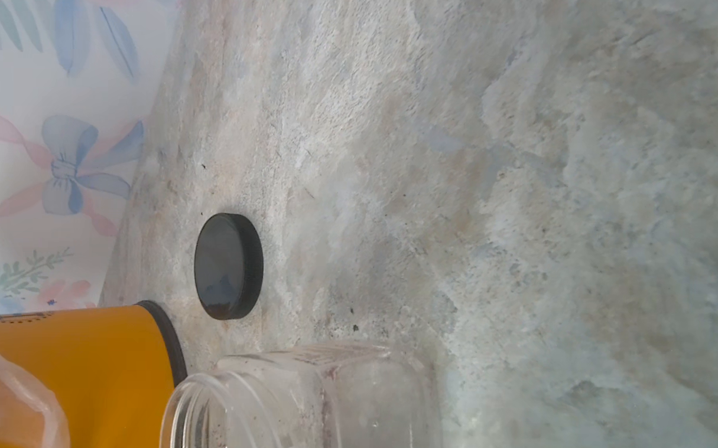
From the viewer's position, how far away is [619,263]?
0.619ft

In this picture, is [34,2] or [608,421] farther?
[34,2]

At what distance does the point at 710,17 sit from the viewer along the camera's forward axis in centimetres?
17.9

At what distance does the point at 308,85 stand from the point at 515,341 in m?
0.233

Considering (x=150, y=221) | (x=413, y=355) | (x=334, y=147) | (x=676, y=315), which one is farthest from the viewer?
(x=150, y=221)

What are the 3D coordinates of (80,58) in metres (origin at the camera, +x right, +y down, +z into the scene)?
(-0.307, -0.170, 0.413)

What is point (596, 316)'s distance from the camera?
0.629 ft

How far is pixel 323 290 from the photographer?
0.986ft

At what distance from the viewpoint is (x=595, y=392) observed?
18.9cm

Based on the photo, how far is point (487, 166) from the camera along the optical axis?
0.229 meters

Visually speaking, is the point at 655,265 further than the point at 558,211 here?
No

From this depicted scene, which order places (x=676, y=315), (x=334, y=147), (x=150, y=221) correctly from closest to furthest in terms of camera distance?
(x=676, y=315) → (x=334, y=147) → (x=150, y=221)

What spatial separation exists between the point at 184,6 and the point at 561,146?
0.427 m

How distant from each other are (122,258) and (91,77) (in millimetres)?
269

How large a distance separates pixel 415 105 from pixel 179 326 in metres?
0.371

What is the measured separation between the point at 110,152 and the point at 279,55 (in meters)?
0.286

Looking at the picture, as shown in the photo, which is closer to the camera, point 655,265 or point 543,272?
point 655,265

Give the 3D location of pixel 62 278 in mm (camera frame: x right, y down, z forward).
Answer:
(-447, 76, 544)

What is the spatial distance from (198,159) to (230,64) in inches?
4.22

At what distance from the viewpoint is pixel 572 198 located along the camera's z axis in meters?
0.202

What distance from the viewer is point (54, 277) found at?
1.760 feet

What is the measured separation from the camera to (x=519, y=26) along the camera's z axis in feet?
0.735

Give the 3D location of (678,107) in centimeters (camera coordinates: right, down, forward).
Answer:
(12.7, -4.3, 18.1)
